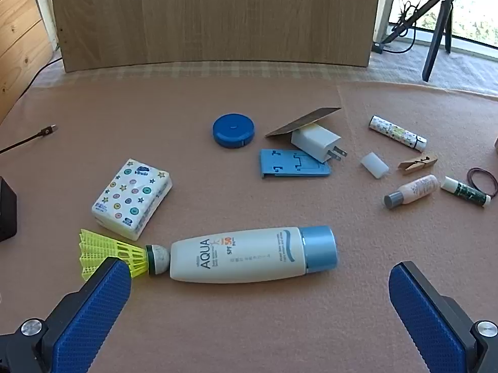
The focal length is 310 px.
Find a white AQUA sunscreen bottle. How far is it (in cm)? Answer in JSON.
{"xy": [268, 253], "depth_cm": 24.8}
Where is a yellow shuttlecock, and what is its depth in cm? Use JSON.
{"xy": [96, 247], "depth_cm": 21.9}
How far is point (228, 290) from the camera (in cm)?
25.3
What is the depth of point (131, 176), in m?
0.293
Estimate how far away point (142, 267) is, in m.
0.241
